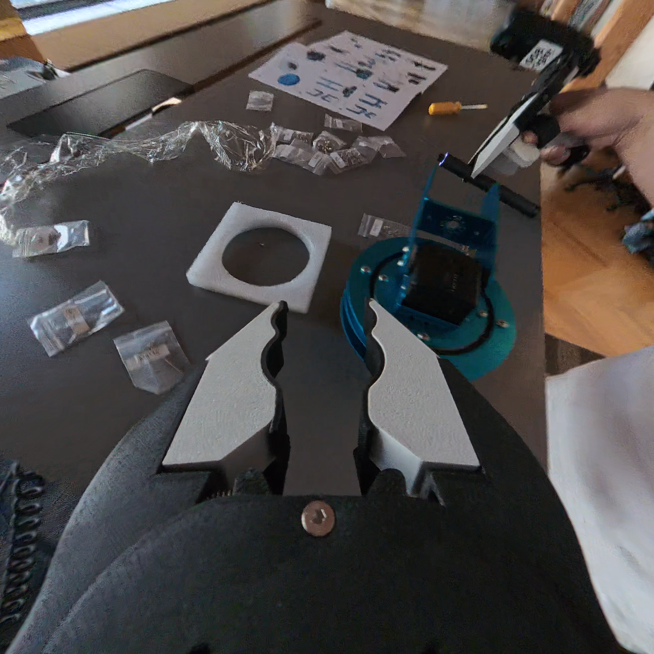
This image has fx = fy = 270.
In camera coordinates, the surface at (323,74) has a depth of 21.2 inches.
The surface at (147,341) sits 8.9 inches from the camera.
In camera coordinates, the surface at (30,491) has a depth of 6.8 inches.
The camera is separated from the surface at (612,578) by 10.0 inches.
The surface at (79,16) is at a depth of 97.1 inches.
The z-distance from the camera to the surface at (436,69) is 25.7 inches.
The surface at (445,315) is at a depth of 6.9 inches.
